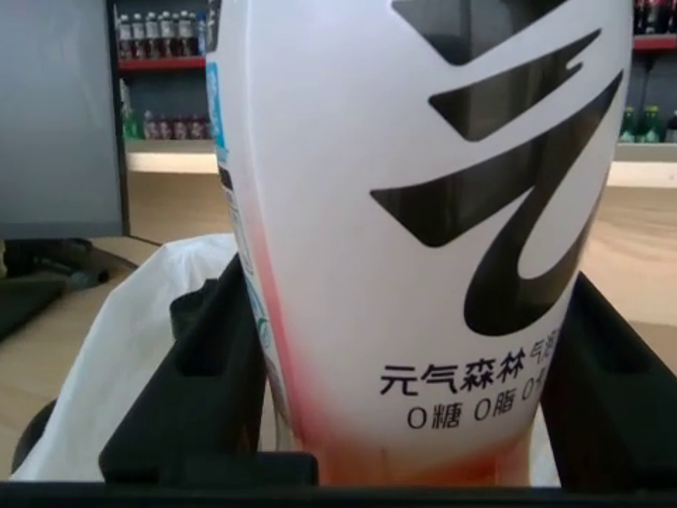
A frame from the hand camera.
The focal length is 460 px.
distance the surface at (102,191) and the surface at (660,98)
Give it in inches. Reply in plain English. The estimated distance from the surface at (660,98) to the surface at (102,191) is 73.6 inches.
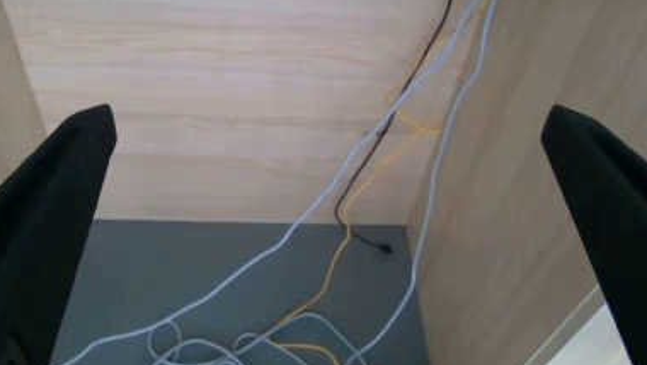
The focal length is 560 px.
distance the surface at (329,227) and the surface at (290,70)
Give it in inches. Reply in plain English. The estimated distance from the surface at (290,70) to the surface at (329,227) is 18.2 inches.
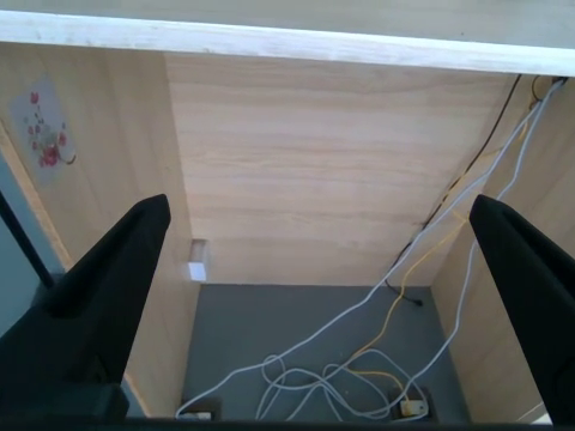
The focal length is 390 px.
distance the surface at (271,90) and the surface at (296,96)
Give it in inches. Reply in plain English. The estimated distance from the surface at (296,96) to the surface at (271,90) is 2.2 inches.
